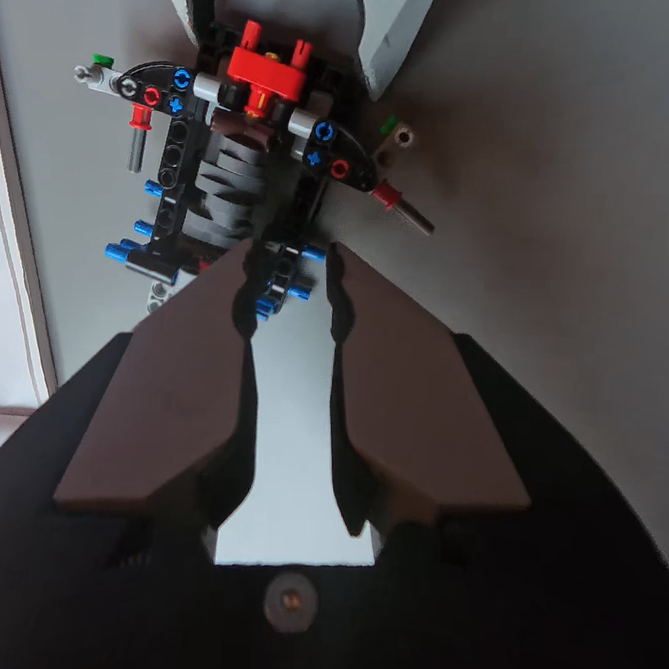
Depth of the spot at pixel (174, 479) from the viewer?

In this image, the depth of the spot at pixel (174, 479) is roughly 6.7cm.

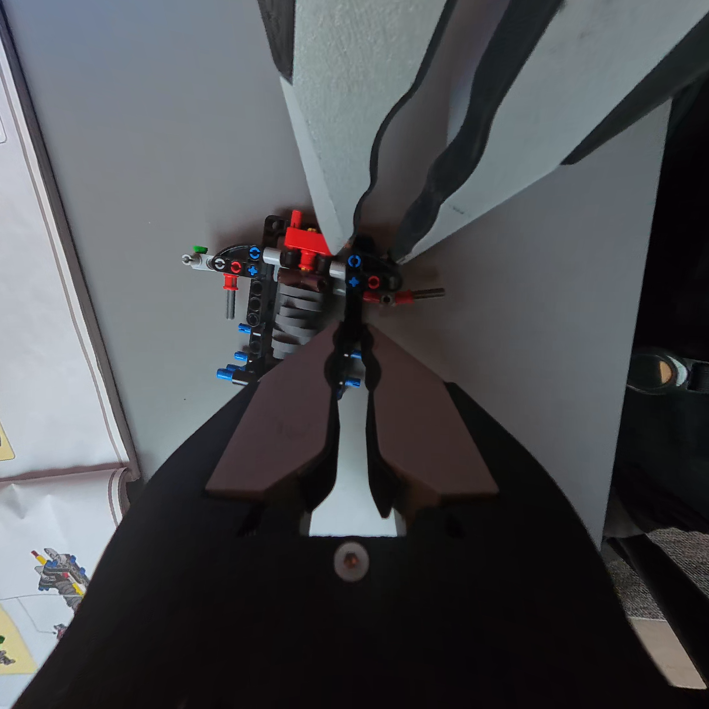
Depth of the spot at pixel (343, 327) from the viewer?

In this image, the depth of the spot at pixel (343, 327) is roughly 13.1cm.

